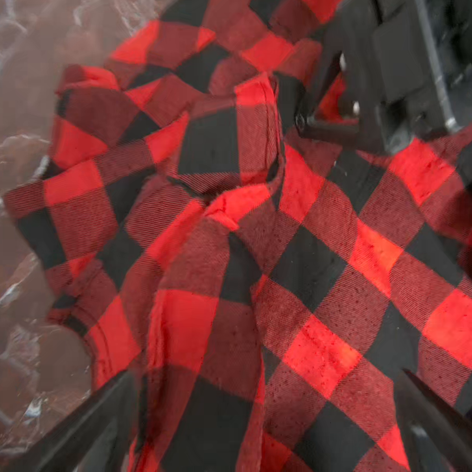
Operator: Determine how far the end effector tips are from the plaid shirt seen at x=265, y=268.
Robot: 0.094 meters
